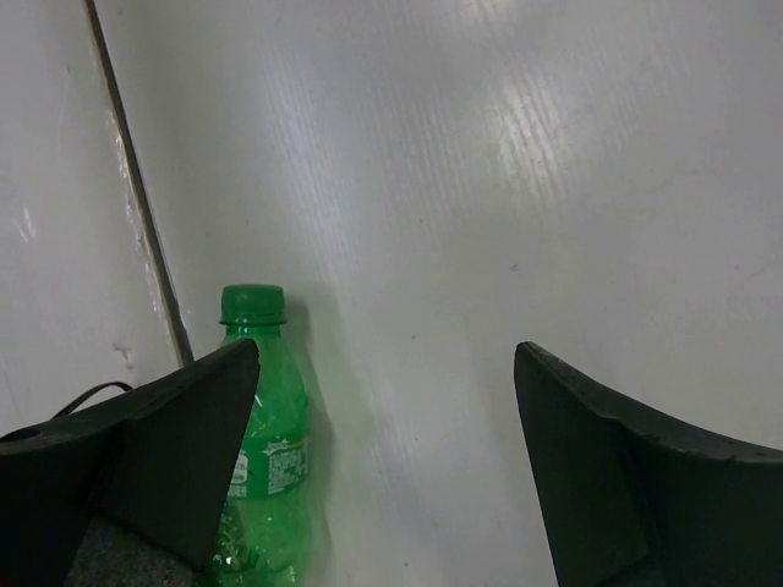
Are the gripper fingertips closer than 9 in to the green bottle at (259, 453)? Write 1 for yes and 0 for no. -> 1
